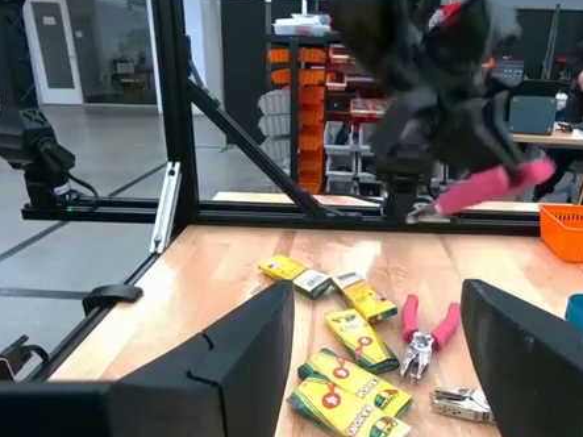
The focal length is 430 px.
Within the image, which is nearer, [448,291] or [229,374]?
[229,374]

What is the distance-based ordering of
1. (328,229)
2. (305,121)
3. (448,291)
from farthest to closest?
(305,121) → (328,229) → (448,291)

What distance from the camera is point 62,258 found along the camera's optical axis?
8.322 feet

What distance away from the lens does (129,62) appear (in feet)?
16.733

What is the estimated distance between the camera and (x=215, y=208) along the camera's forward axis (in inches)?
29.72

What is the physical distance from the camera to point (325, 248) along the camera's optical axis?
0.640 meters

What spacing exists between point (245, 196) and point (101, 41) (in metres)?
5.073

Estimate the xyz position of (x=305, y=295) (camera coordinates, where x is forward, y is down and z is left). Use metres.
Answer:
(0.514, 0.093, -0.018)

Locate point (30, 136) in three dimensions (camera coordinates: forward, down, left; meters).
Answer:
(0.704, -0.127, 0.402)

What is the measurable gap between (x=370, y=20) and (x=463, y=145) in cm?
12.3

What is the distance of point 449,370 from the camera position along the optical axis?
385 mm

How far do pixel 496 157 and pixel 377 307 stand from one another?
0.704 ft

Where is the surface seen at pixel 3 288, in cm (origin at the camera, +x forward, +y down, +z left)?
(222.2, 34.6, 140.2)

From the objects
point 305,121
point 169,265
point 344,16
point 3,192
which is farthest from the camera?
point 3,192

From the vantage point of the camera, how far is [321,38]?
2.394m

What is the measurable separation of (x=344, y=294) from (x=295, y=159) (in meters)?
2.228

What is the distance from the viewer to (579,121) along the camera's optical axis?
2160 mm

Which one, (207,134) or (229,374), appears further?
(207,134)

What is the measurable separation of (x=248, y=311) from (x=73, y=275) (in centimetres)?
253.3

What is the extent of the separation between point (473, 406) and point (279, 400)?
30.2cm

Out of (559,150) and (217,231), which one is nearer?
(217,231)

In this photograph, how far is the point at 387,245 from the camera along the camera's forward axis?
64.6 cm

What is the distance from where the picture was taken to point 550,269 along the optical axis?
1.847 feet
